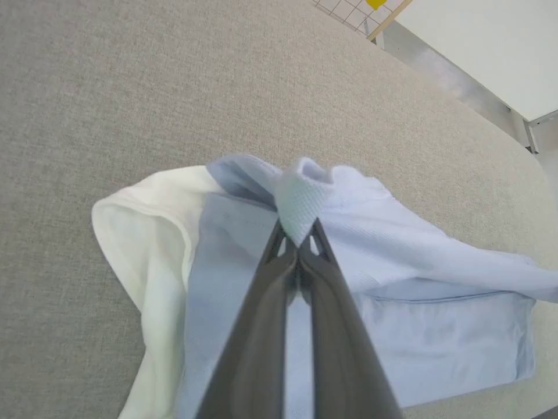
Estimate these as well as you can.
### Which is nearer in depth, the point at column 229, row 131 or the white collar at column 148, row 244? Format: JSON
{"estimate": "white collar at column 148, row 244"}

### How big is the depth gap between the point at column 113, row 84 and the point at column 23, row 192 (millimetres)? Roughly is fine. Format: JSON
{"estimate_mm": 37}

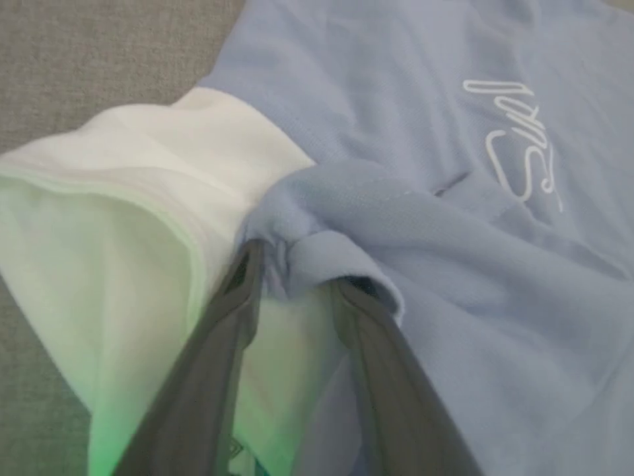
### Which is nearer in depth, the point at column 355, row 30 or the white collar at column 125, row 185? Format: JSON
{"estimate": "white collar at column 125, row 185"}

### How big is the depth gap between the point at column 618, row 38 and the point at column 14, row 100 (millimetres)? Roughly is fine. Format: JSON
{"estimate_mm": 104}

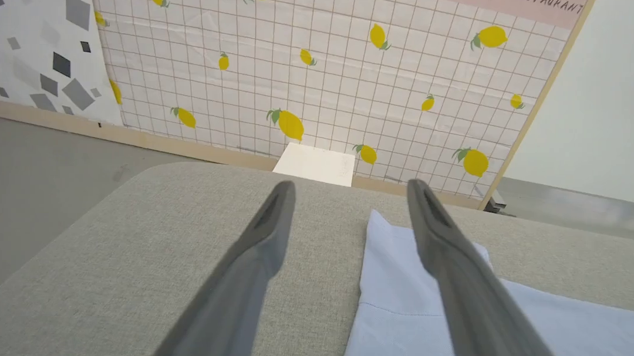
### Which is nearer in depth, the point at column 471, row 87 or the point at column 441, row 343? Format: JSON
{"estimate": "point at column 441, row 343"}

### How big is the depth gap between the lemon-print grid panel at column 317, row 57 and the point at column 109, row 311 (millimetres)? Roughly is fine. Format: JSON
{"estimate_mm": 532}

